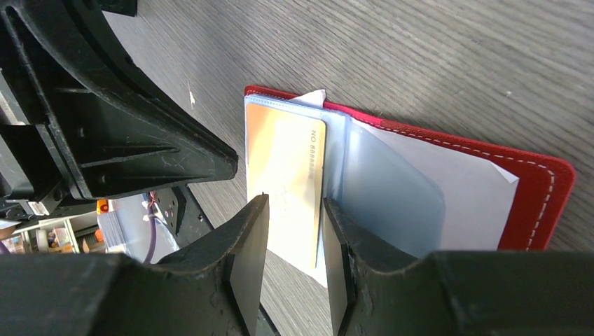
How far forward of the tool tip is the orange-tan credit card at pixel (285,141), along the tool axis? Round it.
1 inch
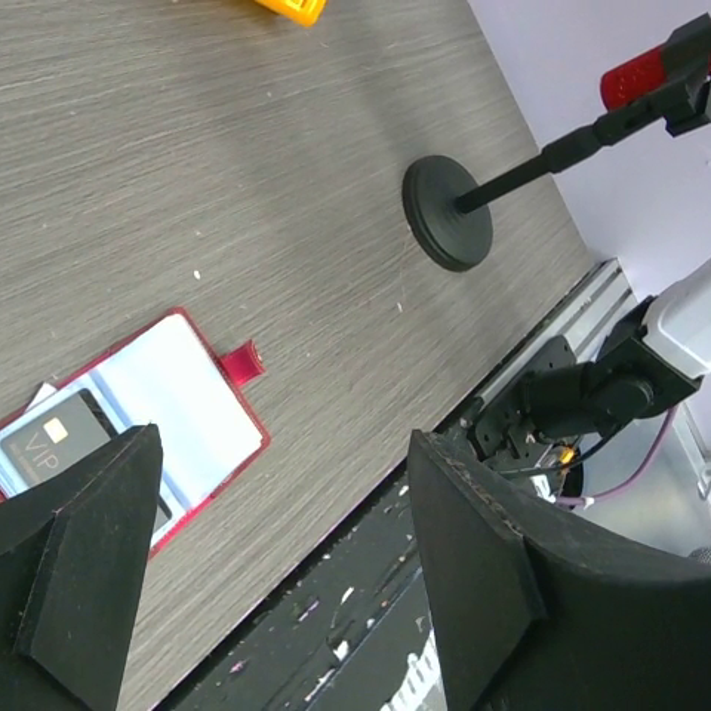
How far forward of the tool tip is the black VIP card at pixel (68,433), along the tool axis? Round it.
4 inches
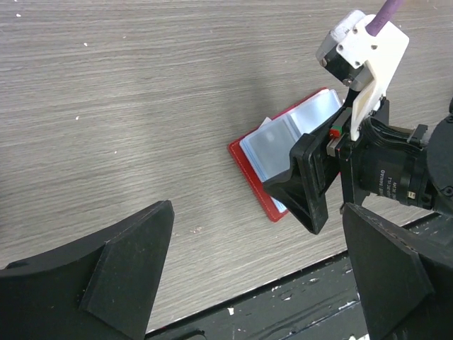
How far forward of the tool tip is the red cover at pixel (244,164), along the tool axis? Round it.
6 inches
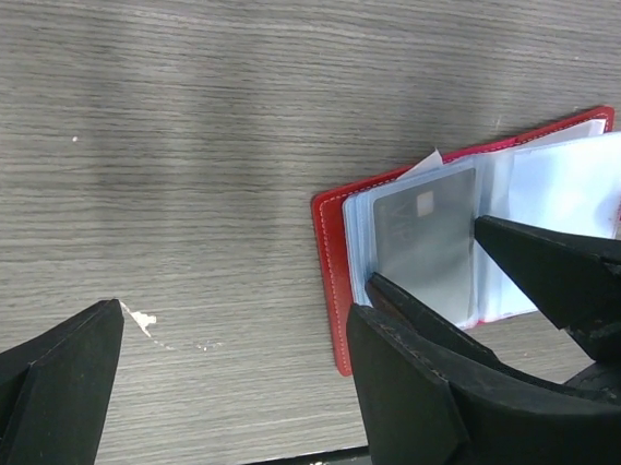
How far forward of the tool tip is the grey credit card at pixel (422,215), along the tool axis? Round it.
3 inches
